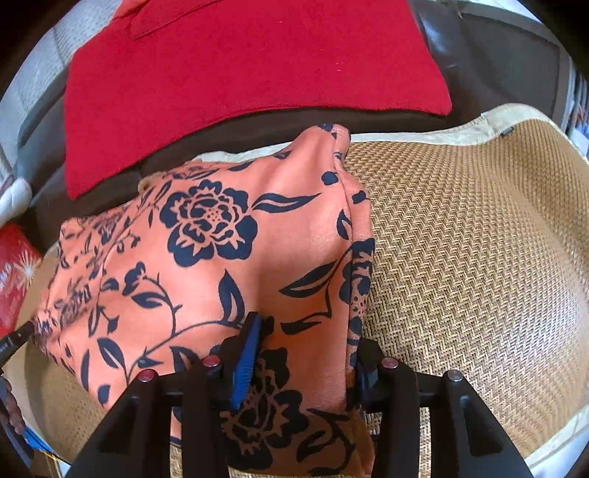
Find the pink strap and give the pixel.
I can't spot any pink strap.

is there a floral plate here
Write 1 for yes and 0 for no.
0

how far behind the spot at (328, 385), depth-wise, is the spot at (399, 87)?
by 222 millimeters

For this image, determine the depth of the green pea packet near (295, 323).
I don't see a green pea packet.

